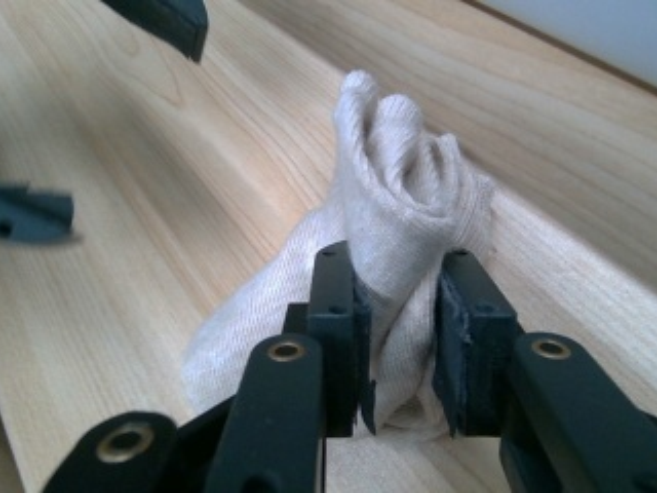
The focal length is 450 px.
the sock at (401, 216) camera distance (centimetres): 8.4
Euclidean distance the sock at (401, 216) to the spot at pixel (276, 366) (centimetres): 3.7
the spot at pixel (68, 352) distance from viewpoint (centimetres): 16.3
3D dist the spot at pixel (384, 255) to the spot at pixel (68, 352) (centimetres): 13.3
